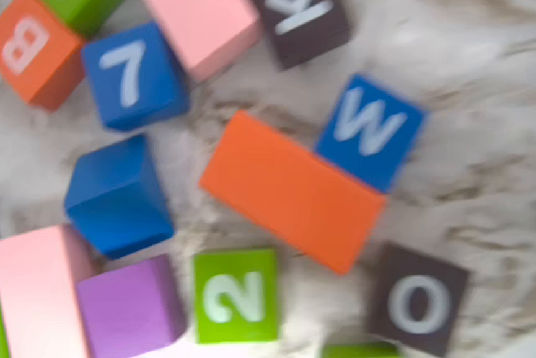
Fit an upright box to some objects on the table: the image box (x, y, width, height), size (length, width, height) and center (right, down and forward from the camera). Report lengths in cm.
- blue cube: [64, 134, 110, 125], [3.8, 3.1, 2.0], [-5.3, 0.7, 15.8] cm

